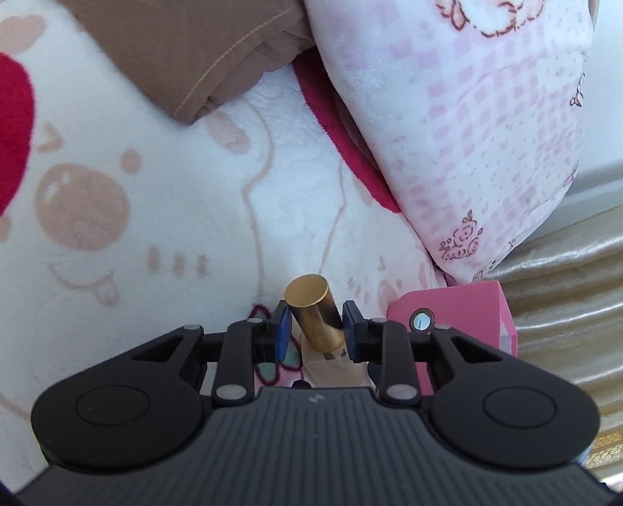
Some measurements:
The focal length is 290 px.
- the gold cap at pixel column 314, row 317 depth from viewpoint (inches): 5.5
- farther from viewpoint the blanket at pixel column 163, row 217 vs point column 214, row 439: blanket at pixel column 163, row 217
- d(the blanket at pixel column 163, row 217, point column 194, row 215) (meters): 0.017
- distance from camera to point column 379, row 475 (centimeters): 3.8
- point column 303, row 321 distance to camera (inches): 5.6
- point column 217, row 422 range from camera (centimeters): 5.1
